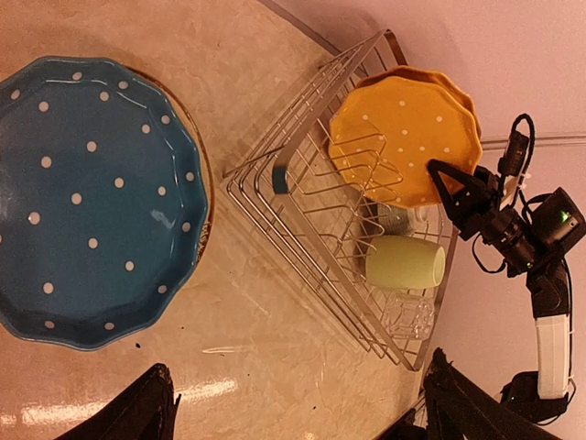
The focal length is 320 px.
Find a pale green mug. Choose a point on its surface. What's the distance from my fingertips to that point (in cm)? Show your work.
Where the fingertips would meet: pixel (297, 380), depth ≈ 9.4 cm
Pale green mug: pixel (399, 261), depth ≈ 42.6 cm
Forward = object depth − fingertip depth = 42.6 − 9.4 = 33.2 cm
Right of the fingertips ≈ 14.4 cm
Down from the fingertips ≈ 0.5 cm
Straight-line distance = √(forward² + right² + down²) = √(33.2² + 14.4² + 0.5²) = 36.2 cm
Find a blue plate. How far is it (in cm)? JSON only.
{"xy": [104, 203], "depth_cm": 19.9}
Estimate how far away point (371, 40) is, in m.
0.341
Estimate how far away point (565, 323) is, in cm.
32.4
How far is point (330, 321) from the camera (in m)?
0.444
